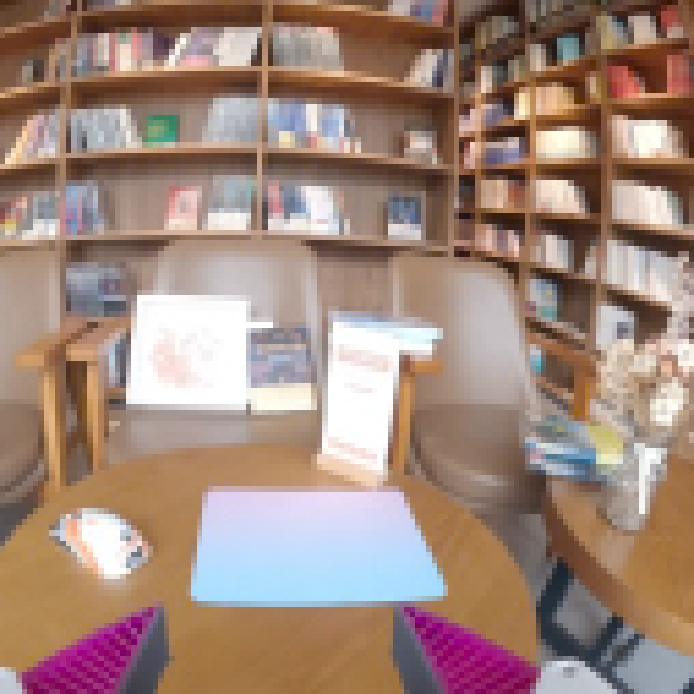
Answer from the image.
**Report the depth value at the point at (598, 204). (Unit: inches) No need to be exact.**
Around 102 inches.

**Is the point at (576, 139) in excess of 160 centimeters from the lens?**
yes

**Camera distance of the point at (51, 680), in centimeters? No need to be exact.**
It's 8 centimeters away.

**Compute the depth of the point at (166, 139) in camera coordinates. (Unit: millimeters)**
Roughly 1911 millimeters from the viewpoint.

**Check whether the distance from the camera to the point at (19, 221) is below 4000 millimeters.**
yes

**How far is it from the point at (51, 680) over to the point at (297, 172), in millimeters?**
I get 2293 millimeters.

